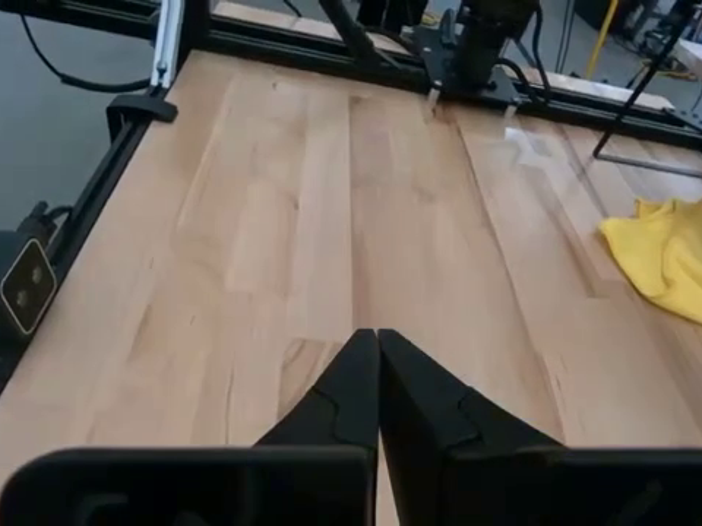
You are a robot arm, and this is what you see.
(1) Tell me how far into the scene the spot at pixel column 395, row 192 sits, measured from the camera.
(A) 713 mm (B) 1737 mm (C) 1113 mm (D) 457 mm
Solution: D
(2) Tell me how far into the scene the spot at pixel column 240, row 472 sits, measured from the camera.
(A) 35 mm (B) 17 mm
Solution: A
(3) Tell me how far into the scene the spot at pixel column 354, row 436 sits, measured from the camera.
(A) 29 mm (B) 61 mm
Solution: B
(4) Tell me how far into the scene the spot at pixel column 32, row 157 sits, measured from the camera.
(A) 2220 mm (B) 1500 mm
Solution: B
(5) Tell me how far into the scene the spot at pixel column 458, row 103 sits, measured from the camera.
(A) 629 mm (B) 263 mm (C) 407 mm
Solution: A
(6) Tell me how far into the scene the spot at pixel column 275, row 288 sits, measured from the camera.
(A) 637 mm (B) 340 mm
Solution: B
